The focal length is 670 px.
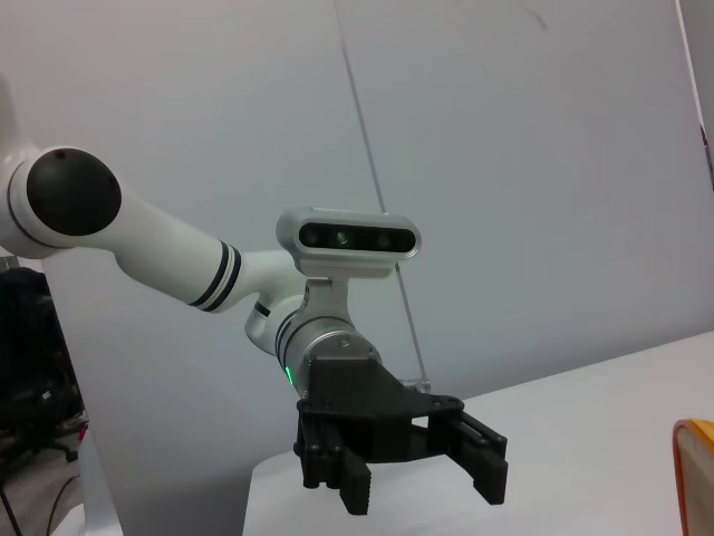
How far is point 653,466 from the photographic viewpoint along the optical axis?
593mm

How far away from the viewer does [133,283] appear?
0.787m

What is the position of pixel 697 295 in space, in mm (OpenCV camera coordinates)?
(444, 34, 908)

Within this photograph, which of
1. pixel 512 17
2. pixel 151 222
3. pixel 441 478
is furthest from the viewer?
pixel 512 17

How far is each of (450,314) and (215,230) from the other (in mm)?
309

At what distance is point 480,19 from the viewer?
2.689 feet

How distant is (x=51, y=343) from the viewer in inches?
130.59

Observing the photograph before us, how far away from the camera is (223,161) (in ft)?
2.598

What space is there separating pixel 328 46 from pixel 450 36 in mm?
148

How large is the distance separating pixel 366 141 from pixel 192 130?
0.204 meters

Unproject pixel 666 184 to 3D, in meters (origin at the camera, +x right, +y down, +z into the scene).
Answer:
(0.393, -0.110, 0.886)

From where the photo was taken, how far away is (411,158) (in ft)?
2.713

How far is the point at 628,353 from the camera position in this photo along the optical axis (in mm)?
910

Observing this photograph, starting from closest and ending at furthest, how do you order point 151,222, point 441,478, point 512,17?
1. point 151,222
2. point 441,478
3. point 512,17

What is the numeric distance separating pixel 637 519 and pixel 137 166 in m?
0.616

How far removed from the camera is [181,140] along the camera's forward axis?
0.782 meters

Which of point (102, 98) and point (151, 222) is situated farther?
point (102, 98)

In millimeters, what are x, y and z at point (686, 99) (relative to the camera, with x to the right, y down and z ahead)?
(414, -218, 877)

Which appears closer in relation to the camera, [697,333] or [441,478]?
[441,478]

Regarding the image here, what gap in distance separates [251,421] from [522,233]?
0.413m

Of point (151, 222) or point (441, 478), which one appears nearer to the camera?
point (151, 222)

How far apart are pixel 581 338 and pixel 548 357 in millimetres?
51

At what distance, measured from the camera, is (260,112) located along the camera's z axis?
0.791 metres
